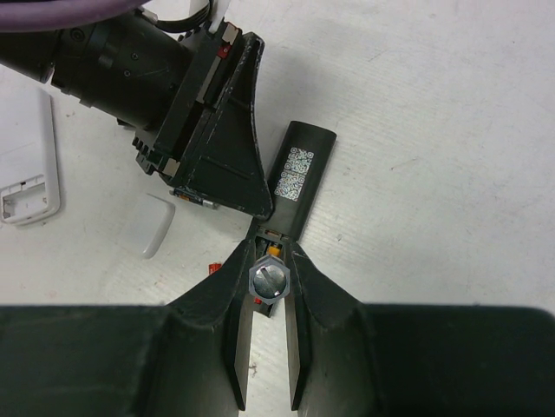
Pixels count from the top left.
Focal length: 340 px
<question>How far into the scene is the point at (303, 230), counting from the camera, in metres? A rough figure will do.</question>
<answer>About 0.27 m.</answer>
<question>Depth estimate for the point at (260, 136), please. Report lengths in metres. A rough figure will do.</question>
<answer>About 0.29 m.</answer>
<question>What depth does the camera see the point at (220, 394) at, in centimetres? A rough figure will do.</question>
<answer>About 7 cm.</answer>
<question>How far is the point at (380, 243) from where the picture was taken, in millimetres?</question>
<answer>About 254 mm.</answer>
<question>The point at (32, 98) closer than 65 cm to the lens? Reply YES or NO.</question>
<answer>YES.</answer>
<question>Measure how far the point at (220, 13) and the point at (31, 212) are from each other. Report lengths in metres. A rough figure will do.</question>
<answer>About 0.25 m.</answer>
